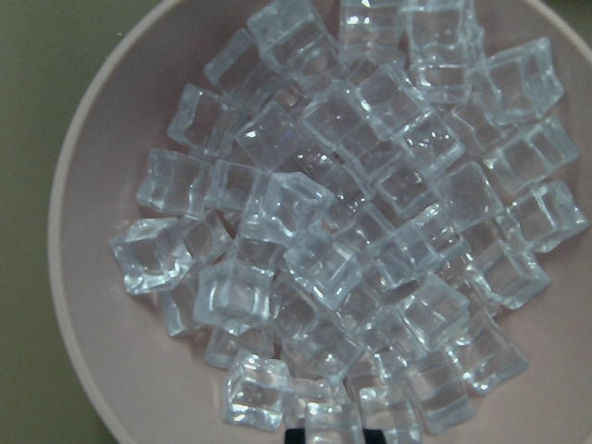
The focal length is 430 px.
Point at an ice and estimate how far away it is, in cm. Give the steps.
Pixel: (257, 381)
Opposite edges: (225, 384), (284, 399)
Apparent size = √((284 − 225)² + (399 − 384)²) = 61 px
Real size ≈ 2.4 cm
Depth = focal length × real size ÷ apparent size = 430 × 2.4 ÷ 61 = 16.9 cm
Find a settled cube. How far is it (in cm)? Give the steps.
Pixel: (178, 179)
Opposite edges: (145, 174), (205, 192)
Apparent size = √((205 − 145)² + (192 − 174)²) = 63 px
Real size ≈ 2.5 cm
Depth = focal length × real size ÷ apparent size = 430 × 2.5 ÷ 63 = 17.1 cm
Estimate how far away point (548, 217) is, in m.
0.172
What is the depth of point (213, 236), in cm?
18.3
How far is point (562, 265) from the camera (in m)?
0.174
